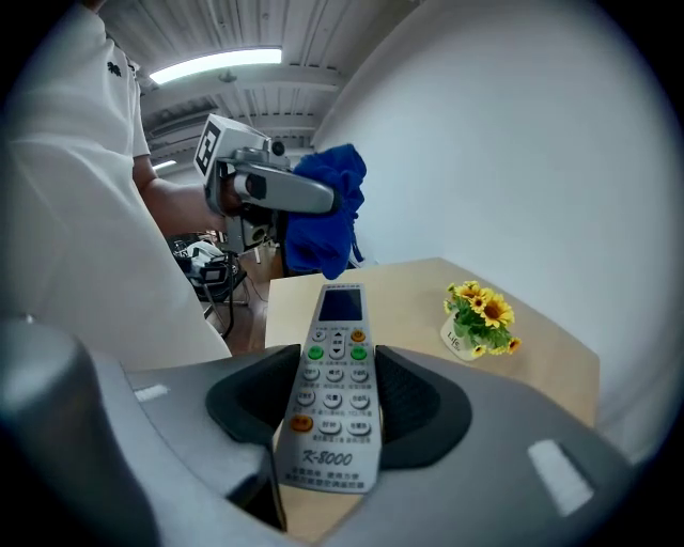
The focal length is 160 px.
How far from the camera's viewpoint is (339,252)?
124 millimetres

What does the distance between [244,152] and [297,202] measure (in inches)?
3.25

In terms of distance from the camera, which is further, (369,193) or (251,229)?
(369,193)

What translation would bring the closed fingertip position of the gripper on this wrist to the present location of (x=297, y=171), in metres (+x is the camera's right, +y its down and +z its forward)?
(-0.027, -0.127, 0.002)

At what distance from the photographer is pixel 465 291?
0.345 m

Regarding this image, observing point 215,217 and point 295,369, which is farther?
point 215,217

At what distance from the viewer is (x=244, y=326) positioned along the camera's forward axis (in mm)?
1234

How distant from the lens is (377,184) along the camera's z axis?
4.712 ft

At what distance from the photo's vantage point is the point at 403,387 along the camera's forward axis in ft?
0.209

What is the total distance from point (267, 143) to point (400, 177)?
129.3cm

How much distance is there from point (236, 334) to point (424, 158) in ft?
6.357

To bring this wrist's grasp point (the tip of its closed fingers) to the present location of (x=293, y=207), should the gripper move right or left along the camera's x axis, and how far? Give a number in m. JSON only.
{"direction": "left", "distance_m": 0.029}

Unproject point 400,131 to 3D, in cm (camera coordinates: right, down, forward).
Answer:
(45.7, -110.1, 101.4)

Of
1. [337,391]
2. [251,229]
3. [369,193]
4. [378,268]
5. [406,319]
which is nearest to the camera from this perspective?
[337,391]

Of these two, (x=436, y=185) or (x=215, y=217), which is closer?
(x=215, y=217)

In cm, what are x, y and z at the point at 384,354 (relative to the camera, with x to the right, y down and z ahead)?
(2.3, 4.8, 8.4)

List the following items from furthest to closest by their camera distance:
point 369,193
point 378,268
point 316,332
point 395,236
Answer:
point 369,193 → point 395,236 → point 378,268 → point 316,332

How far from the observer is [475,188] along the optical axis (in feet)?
2.102

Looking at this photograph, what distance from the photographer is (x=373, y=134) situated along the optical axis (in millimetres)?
1323

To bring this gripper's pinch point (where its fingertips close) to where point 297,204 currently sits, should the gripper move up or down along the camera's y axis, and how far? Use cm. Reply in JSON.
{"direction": "up", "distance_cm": 9.9}

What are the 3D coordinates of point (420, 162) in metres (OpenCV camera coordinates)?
(0.534, -0.735, 0.927)

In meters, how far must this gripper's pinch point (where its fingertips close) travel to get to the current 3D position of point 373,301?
0.455

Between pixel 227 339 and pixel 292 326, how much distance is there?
1113 mm

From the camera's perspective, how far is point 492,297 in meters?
0.301

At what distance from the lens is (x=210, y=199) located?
0.121 metres

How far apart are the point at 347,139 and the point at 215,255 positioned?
6.905 feet

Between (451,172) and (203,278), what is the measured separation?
1.731 metres
